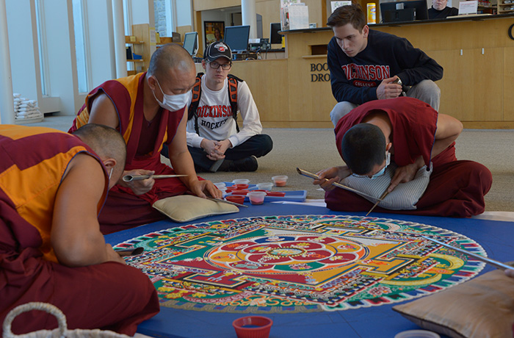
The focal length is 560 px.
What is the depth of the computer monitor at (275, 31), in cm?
977.3
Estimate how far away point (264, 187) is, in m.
3.570
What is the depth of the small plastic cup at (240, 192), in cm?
337.5
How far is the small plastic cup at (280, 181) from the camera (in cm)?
376.6
